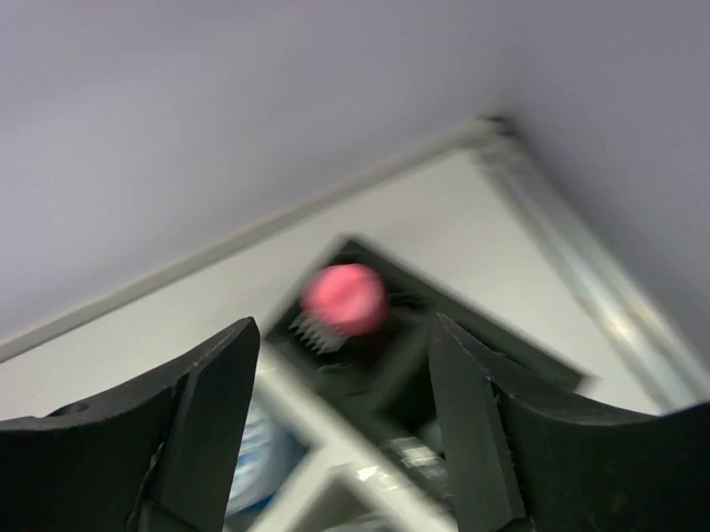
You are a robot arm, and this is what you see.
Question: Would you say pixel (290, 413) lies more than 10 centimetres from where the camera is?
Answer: Yes

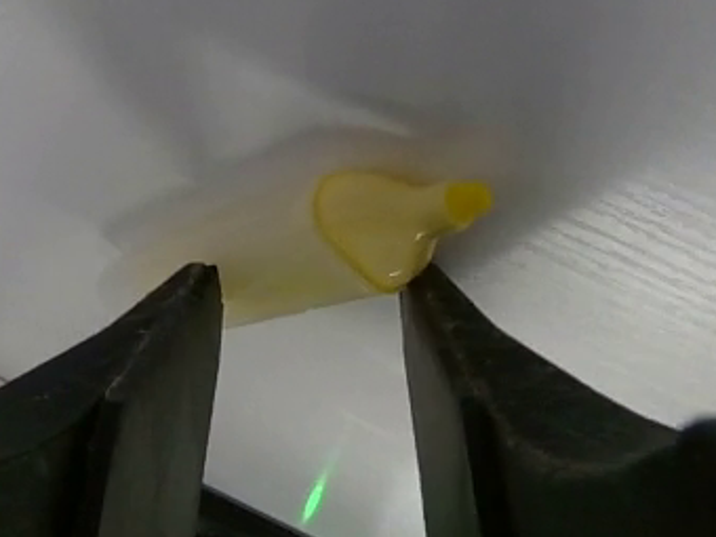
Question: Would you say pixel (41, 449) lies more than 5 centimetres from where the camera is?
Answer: Yes

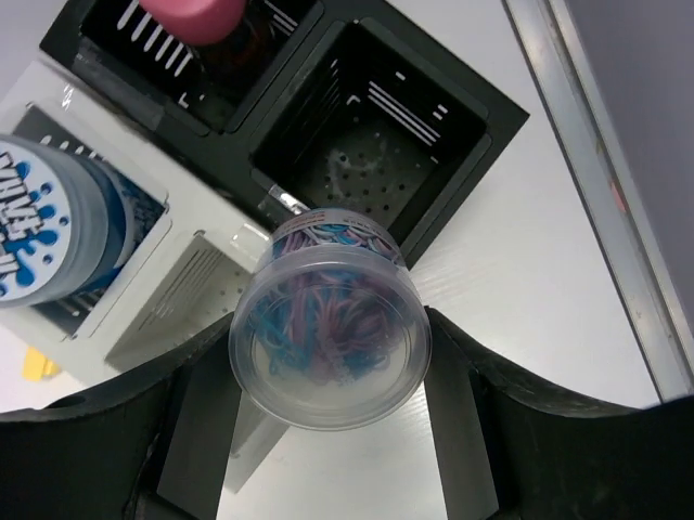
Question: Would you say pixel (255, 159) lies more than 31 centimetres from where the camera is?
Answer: No

